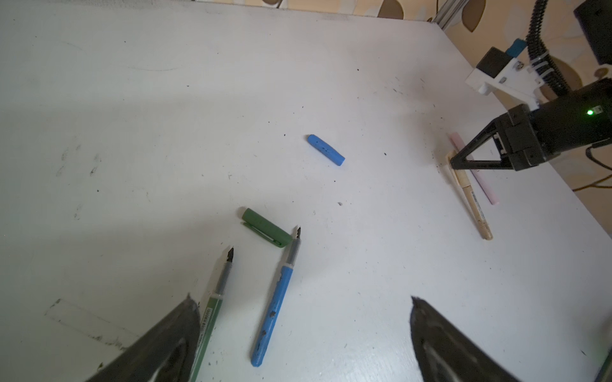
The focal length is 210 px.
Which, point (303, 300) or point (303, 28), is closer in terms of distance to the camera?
point (303, 300)

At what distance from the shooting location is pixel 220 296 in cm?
19.3

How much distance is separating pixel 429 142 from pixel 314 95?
8.62 inches

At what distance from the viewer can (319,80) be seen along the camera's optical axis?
36.4 cm

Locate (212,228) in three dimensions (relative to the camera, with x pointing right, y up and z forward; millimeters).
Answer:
(-97, -37, 221)

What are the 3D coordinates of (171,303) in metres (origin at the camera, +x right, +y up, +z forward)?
(-0.118, -0.093, 0.187)

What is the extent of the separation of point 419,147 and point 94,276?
0.44 metres

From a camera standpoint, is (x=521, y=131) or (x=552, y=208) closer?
(x=521, y=131)

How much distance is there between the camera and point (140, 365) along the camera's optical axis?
62mm

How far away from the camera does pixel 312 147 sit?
30.2 centimetres

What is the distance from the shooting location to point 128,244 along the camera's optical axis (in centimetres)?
19.6

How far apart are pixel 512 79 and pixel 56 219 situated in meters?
0.51

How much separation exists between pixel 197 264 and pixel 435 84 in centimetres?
55.1

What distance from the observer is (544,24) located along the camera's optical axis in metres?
0.48

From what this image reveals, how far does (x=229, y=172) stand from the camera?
252 millimetres

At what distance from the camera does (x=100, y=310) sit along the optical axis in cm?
17.2

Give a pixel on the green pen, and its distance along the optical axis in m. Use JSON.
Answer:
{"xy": [215, 298], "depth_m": 0.191}

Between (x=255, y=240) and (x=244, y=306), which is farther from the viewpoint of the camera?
(x=255, y=240)
